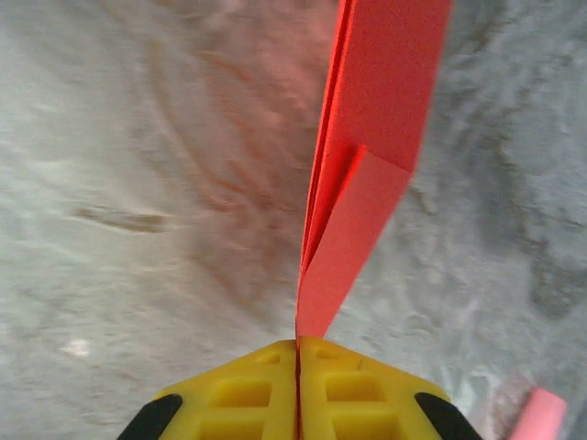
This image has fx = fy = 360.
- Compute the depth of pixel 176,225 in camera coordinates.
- 111 mm
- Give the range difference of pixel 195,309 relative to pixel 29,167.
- 32 mm
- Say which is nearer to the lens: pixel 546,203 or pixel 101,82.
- Pixel 101,82
